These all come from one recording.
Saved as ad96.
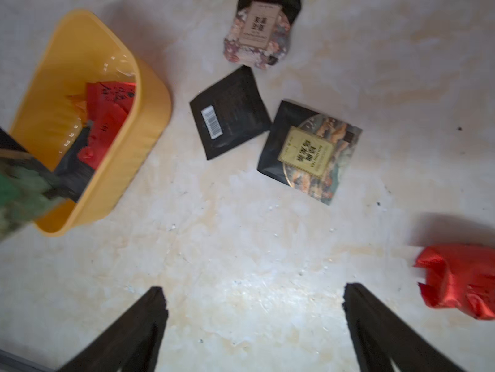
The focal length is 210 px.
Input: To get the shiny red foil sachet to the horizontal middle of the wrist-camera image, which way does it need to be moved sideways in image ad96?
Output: left
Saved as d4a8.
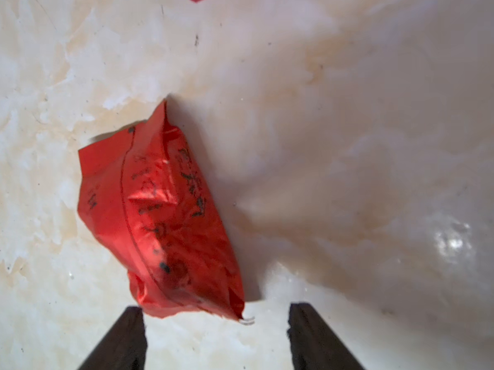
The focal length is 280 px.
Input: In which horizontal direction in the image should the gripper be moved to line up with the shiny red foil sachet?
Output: left
